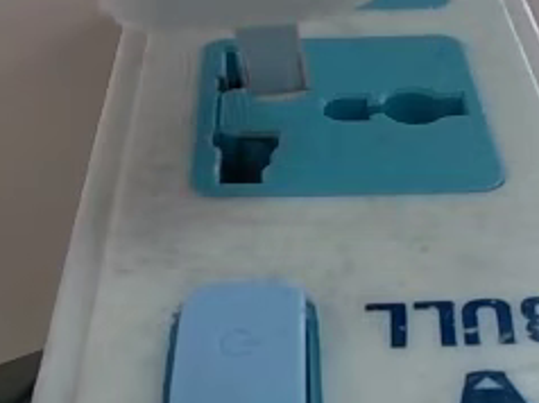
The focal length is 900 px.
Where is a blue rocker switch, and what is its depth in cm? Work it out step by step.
Position in the image: (238, 401)
Edge pixels: (170, 376), (306, 376)
Apparent size = 306 - 170 = 136 px
Physical size ≈ 1.1 cm
Distance = focal length * physical size / apparent size = 900 * 1.1 / 136 = 7.3 cm
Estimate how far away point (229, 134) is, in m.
0.103
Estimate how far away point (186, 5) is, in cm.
8.1
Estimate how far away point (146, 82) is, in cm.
11.5
